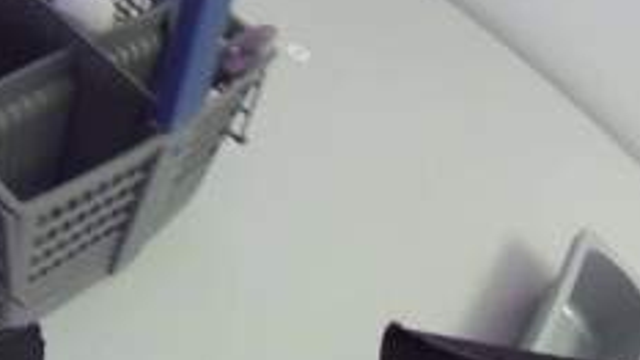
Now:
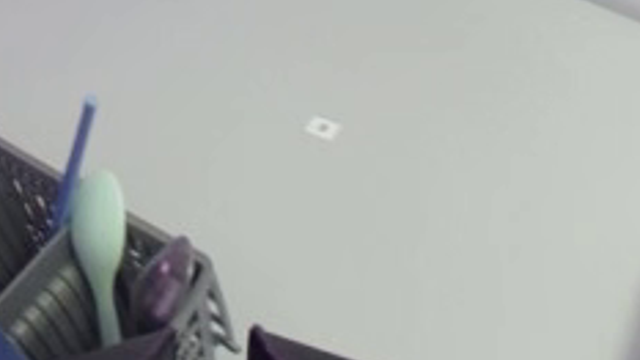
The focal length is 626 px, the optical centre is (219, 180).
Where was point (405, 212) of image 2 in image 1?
[344, 128]
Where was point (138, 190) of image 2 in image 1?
hidden
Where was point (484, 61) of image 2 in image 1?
[422, 57]
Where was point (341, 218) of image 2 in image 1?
[299, 114]
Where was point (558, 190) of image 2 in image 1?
[457, 158]
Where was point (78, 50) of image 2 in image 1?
out of view
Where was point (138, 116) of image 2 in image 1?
out of view
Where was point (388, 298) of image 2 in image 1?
[324, 176]
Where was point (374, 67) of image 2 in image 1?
[341, 29]
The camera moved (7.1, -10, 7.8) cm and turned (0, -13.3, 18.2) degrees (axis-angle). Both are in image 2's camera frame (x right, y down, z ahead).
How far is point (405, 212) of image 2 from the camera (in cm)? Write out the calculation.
Match in image 1: (344, 128)
Lens distortion: small
Corrected for the turn = (344, 128) rotated by (0, 13.3, -18.2) degrees = (478, 61)
Parallax in y = 61 - 212 = -151 px
Pixels from centre = 61 - 180 = -119 px
Depth = (focal length * move down - pixels from centre * move ahead) / parallax = (626 * (-10) - (-119) * 7.8) / (-151) = (-6260 - (-928.2)) / (-151) = -5331.8 / (-151) = 35.3 cm
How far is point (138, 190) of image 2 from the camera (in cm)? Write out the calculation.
Match in image 1: hidden, so can't triangulate
Depth by eye ≈ 36.8 cm
